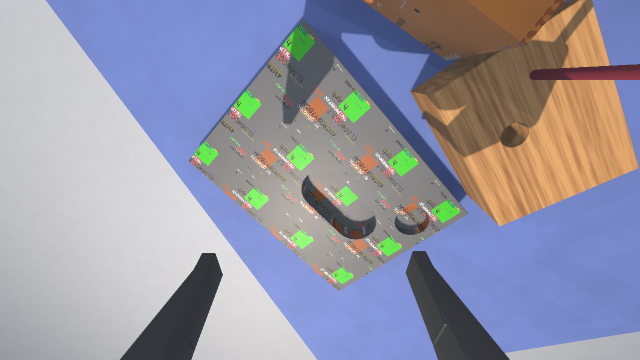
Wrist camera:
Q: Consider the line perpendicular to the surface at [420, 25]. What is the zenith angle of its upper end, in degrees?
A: 90
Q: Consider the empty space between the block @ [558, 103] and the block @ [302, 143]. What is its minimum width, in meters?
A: 0.01
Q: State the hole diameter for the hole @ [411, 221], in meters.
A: 0.03
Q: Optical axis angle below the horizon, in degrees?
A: 66
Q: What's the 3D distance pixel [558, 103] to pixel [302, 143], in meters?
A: 0.17
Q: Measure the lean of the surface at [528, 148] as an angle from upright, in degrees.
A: 90
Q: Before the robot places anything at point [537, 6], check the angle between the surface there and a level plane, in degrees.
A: 0
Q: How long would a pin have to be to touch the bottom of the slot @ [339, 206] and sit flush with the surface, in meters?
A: 0.02
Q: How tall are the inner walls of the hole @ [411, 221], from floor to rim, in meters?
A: 0.01
